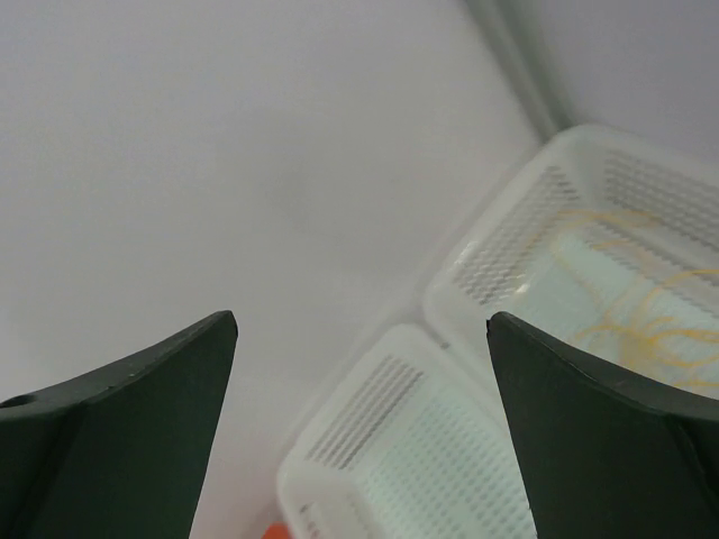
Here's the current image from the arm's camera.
Q1. what depth is the point at 670,63 at
A1. ~30 centimeters

Q2. camera to the point at 42,263 distance pls
A2. ~29 centimeters

Q3. Tell me by how much the point at 471,293 is farther from the camera than the point at 409,136.
A3. ~11 centimeters

Q4. What margin of depth does the point at 617,199 have over the point at 376,16?
A4. ~15 centimeters

Q5. What is the true 3D distance from the point at 471,293 to the point at 376,16?
A5. ~30 centimeters

